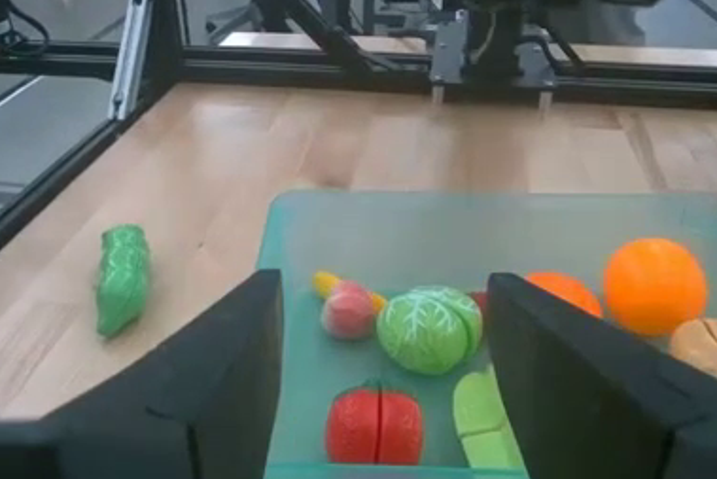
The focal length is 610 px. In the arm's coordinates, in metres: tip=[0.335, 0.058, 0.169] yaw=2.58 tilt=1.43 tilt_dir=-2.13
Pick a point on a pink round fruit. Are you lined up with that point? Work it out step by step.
Pink round fruit: pixel (347, 319)
Going straight down, the gripper lands: below the picture
Offset right in the picture ≈ -0.003 m
Offset up in the picture ≈ 0.183 m
Picture right, in the arm's axes = (cos(yaw), sin(yaw)) = (cos(2.58), sin(2.58)) = (-0.846, 0.533)
Picture up, in the arm's axes = (-sin(yaw), cos(yaw)) = (-0.533, -0.846)
Move = offset right · picture right + offset up · picture up = -0.003 · (-0.846, 0.533) + 0.183 · (-0.533, -0.846) = (-0.095, -0.156) m
Goal = tip + move = (0.335, 0.058) + (-0.095, -0.156) = (0.240, -0.098) m
Distance to move = √((-0.095)² + (-0.156)²) = 0.183 m
Lined up (within 0.02 m)? 0.183 ≥ 0.02, so no
